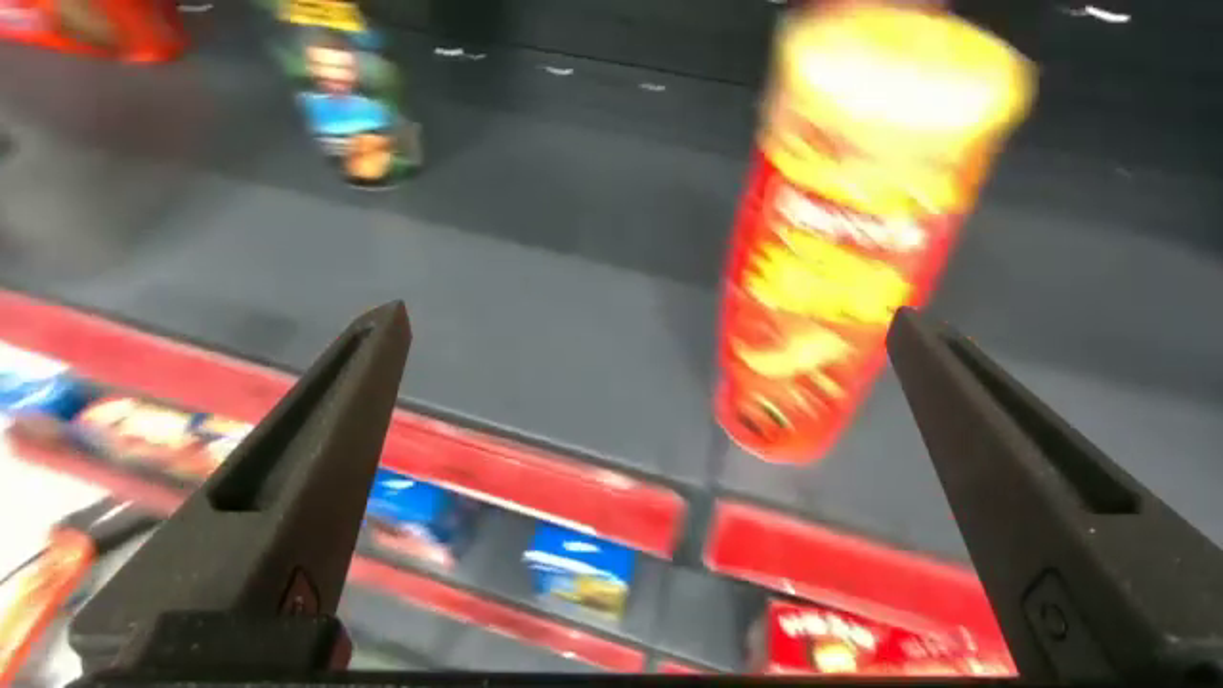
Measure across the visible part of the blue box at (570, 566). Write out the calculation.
Real size ≈ 9.8 cm
Endpoints: (524, 553), (628, 584)
Apparent size = √((628 − 524)² + (584 − 553)²) = 109 px
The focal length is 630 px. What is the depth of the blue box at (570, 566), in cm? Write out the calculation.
Distance from the camera = focal length × real size ÷ apparent size = 630 × 9.8 ÷ 109 = 56.6 cm
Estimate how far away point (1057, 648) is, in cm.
7.7
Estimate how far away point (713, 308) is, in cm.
40.6
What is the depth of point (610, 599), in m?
0.590
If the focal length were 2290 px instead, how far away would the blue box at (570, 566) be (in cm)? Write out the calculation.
Distance from the camera = focal length × real size ÷ apparent size = 2290 × 9.8 ÷ 109 = 205.9 cm
